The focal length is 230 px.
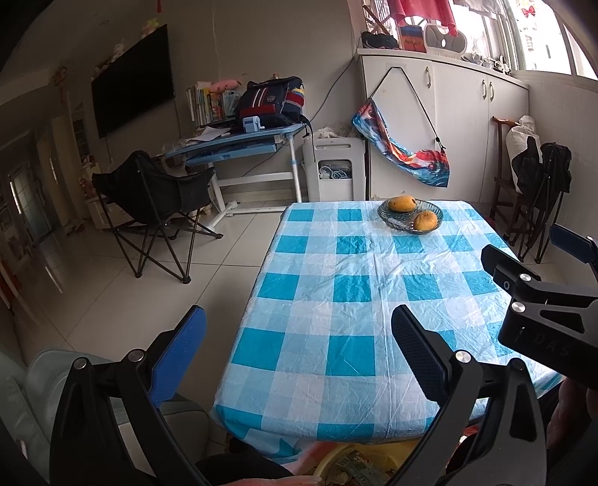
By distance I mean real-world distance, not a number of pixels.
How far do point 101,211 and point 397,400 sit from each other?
2.695m

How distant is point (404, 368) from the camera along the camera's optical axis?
0.206 metres

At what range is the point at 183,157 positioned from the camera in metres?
1.172

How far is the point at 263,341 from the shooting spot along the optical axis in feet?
0.867

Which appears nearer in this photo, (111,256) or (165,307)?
(165,307)

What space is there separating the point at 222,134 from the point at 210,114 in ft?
0.992

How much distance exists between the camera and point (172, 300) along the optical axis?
951 mm

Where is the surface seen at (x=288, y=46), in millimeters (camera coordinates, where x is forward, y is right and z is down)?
(1069, -58, -1248)

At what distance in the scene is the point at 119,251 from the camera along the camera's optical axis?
4.701 ft

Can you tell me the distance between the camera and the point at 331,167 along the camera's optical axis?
129.7 cm

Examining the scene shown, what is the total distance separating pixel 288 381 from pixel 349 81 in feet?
4.973

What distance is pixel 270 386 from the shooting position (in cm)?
21.1

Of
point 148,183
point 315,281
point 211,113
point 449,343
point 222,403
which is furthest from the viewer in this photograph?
point 211,113

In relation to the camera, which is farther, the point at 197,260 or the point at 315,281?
the point at 197,260

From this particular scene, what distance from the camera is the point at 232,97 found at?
1.256 m

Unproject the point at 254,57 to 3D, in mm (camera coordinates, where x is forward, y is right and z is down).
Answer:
(1138, -285, -1224)

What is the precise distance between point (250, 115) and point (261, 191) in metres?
0.750
